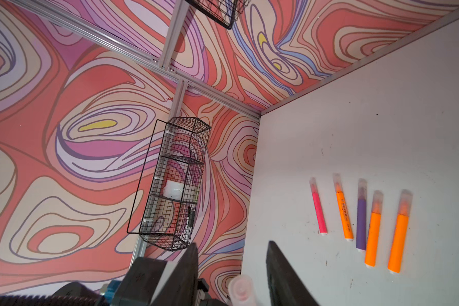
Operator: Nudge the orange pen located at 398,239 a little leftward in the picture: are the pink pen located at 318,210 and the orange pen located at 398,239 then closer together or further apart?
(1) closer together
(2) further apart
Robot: (1)
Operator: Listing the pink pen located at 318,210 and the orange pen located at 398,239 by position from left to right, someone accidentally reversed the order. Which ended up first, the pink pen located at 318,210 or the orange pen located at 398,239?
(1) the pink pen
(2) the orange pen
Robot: (2)
